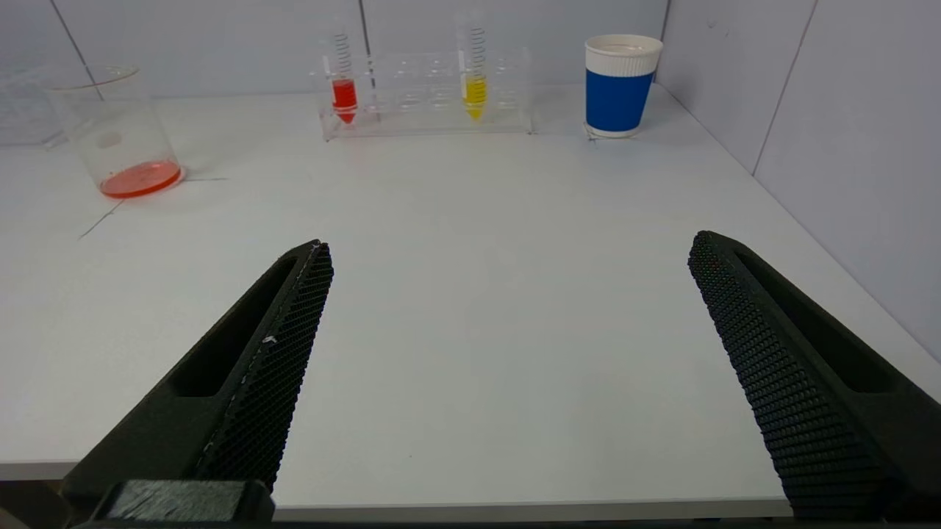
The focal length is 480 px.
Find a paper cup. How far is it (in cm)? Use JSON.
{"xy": [622, 56], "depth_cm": 45.7}
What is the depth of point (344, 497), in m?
0.217
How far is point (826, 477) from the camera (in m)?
0.075
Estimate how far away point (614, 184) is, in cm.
44.3
